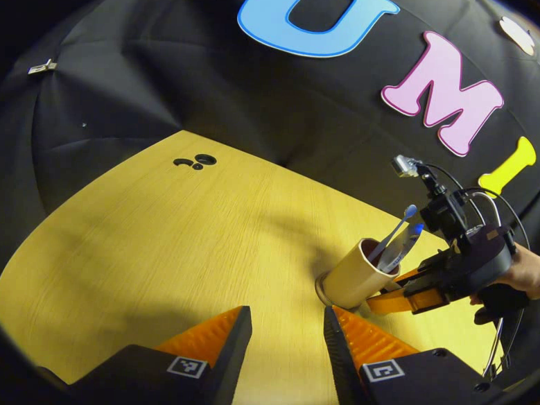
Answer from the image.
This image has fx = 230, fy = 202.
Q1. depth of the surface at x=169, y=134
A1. ~23.3 inches

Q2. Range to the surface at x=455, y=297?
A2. ~6.0 inches

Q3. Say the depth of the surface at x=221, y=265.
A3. ~10.8 inches

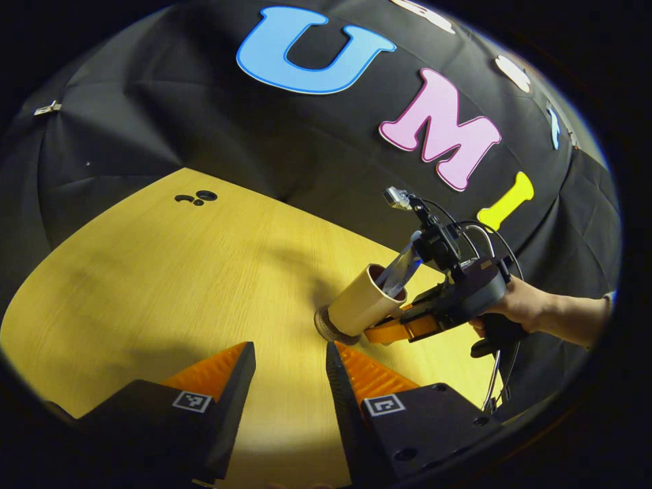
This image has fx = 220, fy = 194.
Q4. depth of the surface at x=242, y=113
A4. ~15.8 inches

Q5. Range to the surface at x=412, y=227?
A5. ~28.4 inches

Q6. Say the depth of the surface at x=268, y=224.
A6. ~19.1 inches

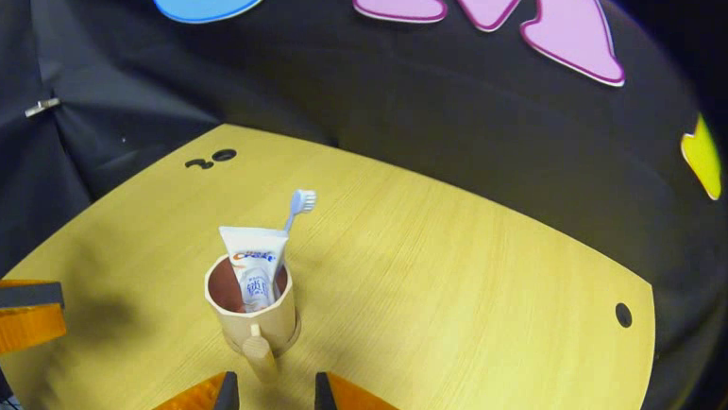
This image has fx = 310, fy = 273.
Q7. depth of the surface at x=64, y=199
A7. ~23.8 inches

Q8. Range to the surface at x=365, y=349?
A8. ~11.1 inches

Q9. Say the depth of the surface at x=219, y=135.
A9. ~27.8 inches

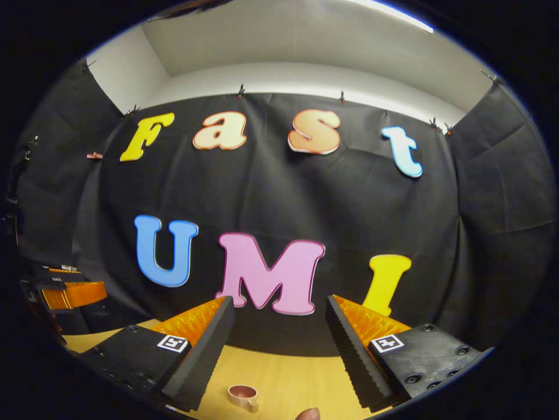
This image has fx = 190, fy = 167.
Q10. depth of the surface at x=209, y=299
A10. ~22.3 inches

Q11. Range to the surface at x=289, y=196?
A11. ~24.0 inches

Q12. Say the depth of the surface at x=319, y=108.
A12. ~28.6 inches

